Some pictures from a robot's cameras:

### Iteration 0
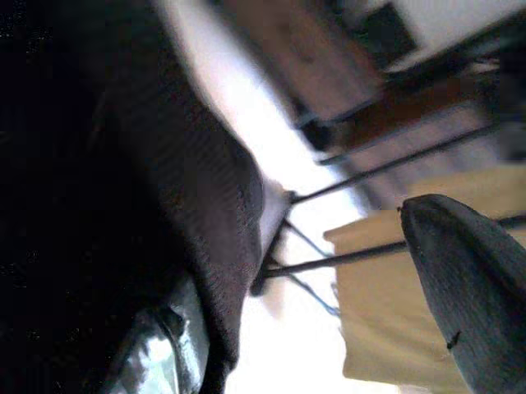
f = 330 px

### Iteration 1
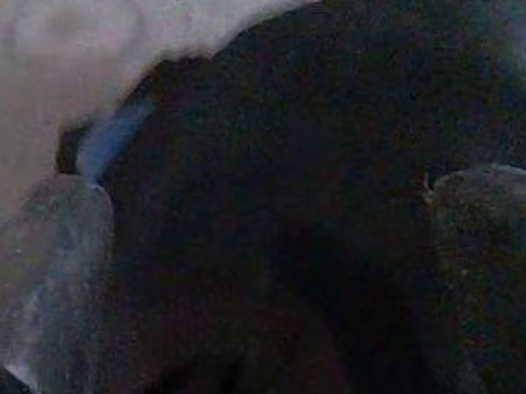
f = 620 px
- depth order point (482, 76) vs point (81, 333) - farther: Point (482, 76).
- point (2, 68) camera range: 36 centimeters.
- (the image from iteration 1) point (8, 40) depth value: 37 centimeters.
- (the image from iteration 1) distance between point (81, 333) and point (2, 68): 33 centimeters.
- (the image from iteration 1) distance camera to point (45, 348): 6 centimeters.
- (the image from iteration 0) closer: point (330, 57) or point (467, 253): Point (467, 253).
